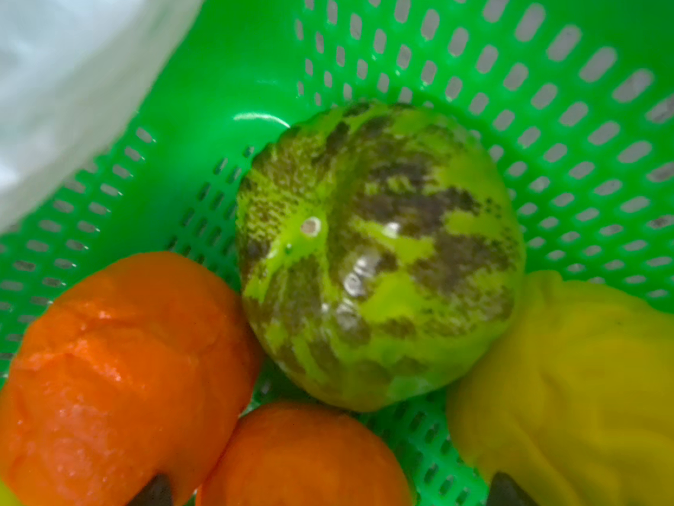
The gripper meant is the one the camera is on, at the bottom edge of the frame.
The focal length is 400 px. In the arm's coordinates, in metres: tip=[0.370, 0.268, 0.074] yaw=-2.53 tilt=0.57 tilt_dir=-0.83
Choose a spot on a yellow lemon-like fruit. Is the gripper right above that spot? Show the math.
Yellow lemon-like fruit: at (613, 434)
Spot straight below the gripper: (327, 489)
Gap right in the image ≈ 0.063 m
Gap up in the image ≈ 0.016 m
Image right, in the arm's axes = (cos(yaw), sin(yaw)) = (cos(-2.53), sin(-2.53)) = (-0.819, -0.574)
Image up, in the arm's axes = (-sin(yaw), cos(yaw)) = (0.574, -0.819)
Move = gap right * image right + gap up * image up = 0.063 * (-0.819, -0.574) + 0.016 * (0.574, -0.819) = (-0.042, -0.049) m
New position = tip + move = (0.370, 0.268) + (-0.042, -0.049) = (0.328, 0.219) m
Distance to move = sqrt((-0.042)^2 + (-0.049)^2) = 0.065 m
Lined up (within 0.02 m)? 0.065 >= 0.02, so no
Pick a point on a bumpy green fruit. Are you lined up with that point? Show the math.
Bumpy green fruit: at (379, 249)
Spot straight below the gripper: (327, 489)
Gap right in the image ≈ 0.012 m
Gap up in the image ≈ 0.052 m
Image right, in the arm's axes = (cos(yaw), sin(yaw)) = (cos(-2.53), sin(-2.53)) = (-0.819, -0.574)
Image up, in the arm's axes = (-sin(yaw), cos(yaw)) = (0.574, -0.819)
Move = gap right * image right + gap up * image up = 0.012 * (-0.819, -0.574) + 0.052 * (0.574, -0.819) = (0.020, -0.049) m
New position = tip + move = (0.370, 0.268) + (0.020, -0.049) = (0.390, 0.219) m
Distance to move = sqrt(0.020^2 + (-0.049)^2) = 0.053 m
Lined up (within 0.02 m)? 0.053 >= 0.02, so no
